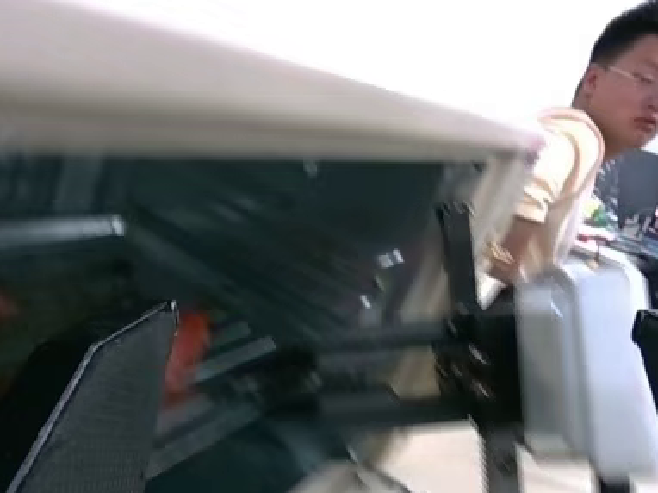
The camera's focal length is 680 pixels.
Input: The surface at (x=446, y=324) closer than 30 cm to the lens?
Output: yes
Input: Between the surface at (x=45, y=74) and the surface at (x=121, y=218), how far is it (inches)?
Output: approx. 13.2 in
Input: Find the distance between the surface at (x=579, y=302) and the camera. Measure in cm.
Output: approx. 17.1 cm
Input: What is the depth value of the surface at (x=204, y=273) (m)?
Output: approx. 0.394 m
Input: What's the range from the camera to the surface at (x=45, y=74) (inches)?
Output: approx. 3.4 in
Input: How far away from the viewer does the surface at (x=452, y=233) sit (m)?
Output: approx. 0.249 m
